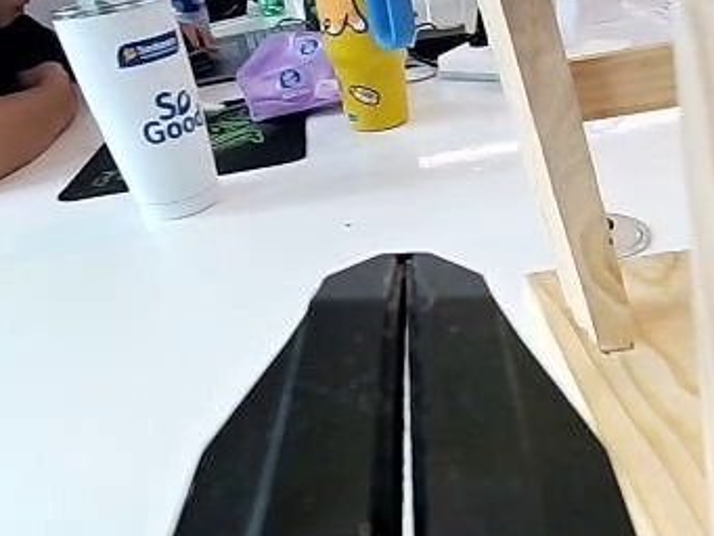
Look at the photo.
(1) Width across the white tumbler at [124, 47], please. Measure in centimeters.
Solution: It measures about 7.7 centimeters.
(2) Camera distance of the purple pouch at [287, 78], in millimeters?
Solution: It's about 715 millimeters away.
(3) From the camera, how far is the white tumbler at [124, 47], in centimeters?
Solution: Depth: 45.8 centimeters.
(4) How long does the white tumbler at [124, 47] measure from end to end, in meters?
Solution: Around 0.167 meters long.
